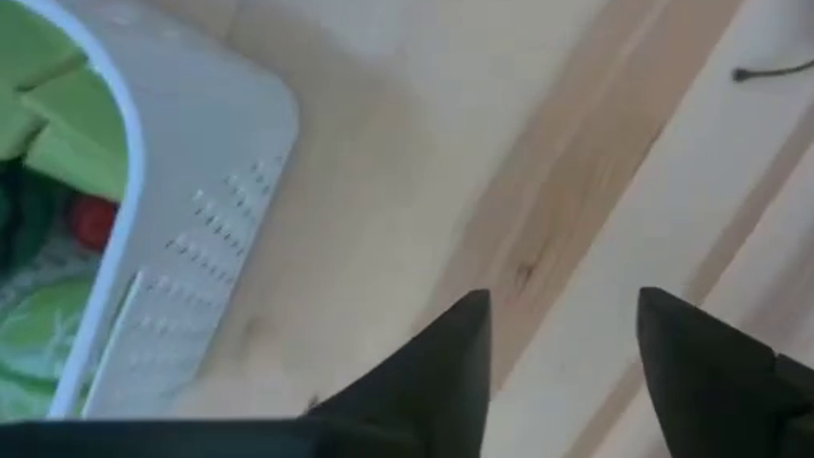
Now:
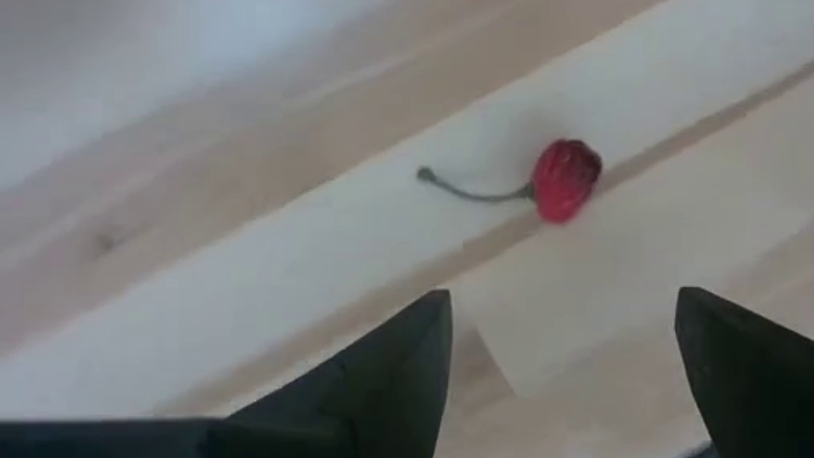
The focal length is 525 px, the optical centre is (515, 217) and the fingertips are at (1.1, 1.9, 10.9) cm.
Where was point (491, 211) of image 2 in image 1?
out of view
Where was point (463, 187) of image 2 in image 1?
[782, 66]
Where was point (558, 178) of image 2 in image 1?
out of view
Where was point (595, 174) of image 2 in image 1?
out of view
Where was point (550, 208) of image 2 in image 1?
out of view
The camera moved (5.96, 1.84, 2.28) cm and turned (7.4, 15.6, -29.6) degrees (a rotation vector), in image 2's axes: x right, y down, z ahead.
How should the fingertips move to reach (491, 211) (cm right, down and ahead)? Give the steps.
In image 1: out of view, so can't triangulate
Estimated depth ~ 16.0 cm
Right of the camera = (x - centre x) * depth / focal length = (491 - 515) * 16.0 / 525 = -0.7 cm
Down from the camera = (y - centre y) * depth / focal length = (211 - 217) * 16.0 / 525 = -0.2 cm
From the fingertips = (right, down, depth) - fingertips = (-0.7, -0.2, 16.0) - (1.1, 1.9, 10.9) = (-1.8, -2.1, 5.1) cm
Would the fingertips close on that exact spot? no
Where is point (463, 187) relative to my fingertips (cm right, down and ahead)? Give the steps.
In image 1: (782, 66)
Lens distortion: small
With the camera's turn undone = (782, 66) rotated by (-7.4, -15.6, 29.6) degrees = (641, 246)
Parallax in x = 641 - 463 = 178 px
Pixels from centre = 641 - 515 = 126 px
Depth = (focal length * move right - pixels from centre * move ahead) / parallax = (525 * 5.96 - 126 * 2.28) / 178 = (3129 - 287.28) / 178 = 2841.72 / 178 = 16.0 cm
Right of the camera = (x - centre x) * depth / focal length = (463 - 515) * 16.0 / 525 = -1.6 cm
Down from the camera = (y - centre y) * depth / focal length = (187 - 217) * 16.0 / 525 = -0.9 cm
From the fingertips = (right, down, depth) - fingertips = (-1.6, -0.9, 16.0) - (1.1, 1.9, 10.9) = (-2.7, -2.8, 5.1) cm
Would the fingertips close on that exact spot? no
